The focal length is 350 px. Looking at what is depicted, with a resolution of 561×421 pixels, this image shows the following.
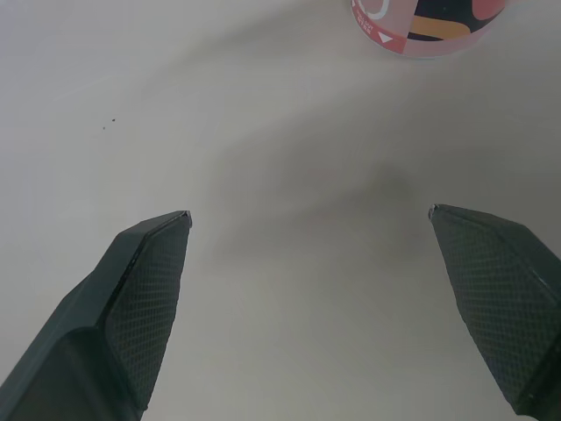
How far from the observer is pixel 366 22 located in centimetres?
15.1

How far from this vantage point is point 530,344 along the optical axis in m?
0.06

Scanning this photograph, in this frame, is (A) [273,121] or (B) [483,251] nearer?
(B) [483,251]

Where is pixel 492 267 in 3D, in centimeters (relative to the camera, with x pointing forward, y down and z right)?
(7.3, 1.2, 4.5)

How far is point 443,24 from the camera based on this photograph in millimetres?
130

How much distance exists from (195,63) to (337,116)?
77 mm

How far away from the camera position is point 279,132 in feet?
0.52

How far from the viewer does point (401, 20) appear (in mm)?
135

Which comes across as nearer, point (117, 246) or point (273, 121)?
point (117, 246)

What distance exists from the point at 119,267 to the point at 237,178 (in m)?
0.09

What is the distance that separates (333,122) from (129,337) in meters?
0.12

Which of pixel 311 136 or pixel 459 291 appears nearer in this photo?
pixel 459 291

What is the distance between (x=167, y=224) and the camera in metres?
0.08

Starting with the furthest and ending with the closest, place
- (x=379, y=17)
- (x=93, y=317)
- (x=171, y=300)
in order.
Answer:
(x=379, y=17) > (x=171, y=300) > (x=93, y=317)

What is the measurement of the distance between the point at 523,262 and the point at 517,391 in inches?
0.98

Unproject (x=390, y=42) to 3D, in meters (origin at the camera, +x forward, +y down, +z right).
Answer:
(0.149, -0.073, 0.048)

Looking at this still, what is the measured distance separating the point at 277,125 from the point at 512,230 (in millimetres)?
109

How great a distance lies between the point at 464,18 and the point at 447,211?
0.08m

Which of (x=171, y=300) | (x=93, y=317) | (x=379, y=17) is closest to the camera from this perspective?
(x=93, y=317)

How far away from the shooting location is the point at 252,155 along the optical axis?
0.16m

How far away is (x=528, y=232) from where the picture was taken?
71 mm

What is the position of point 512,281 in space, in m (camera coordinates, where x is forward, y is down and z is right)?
(0.067, 0.014, 0.045)

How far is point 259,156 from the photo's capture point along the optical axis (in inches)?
6.15
